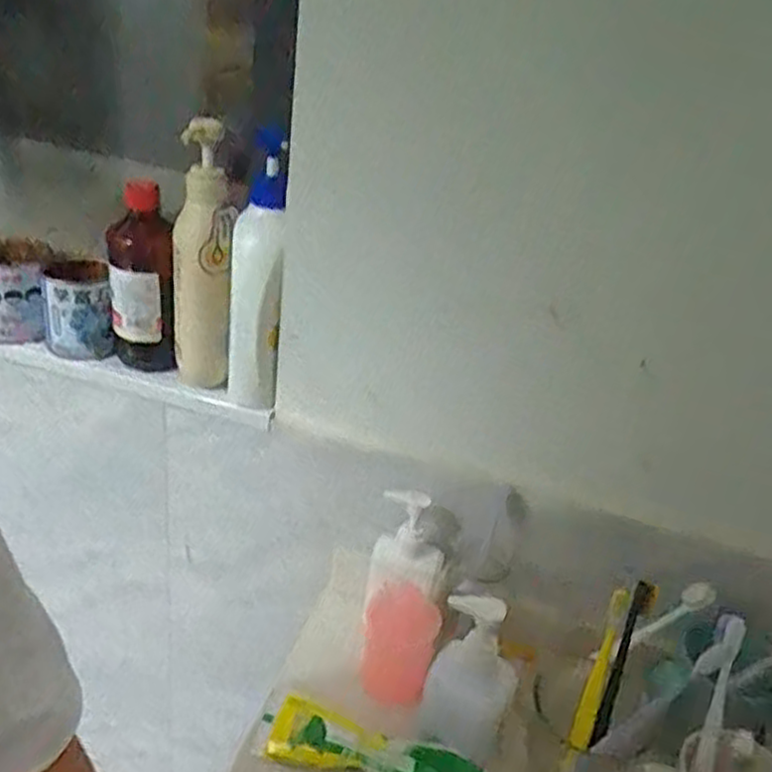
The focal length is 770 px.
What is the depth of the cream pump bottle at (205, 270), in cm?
68.5
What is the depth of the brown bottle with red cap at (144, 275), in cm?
72.0
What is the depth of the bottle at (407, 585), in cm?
67.4
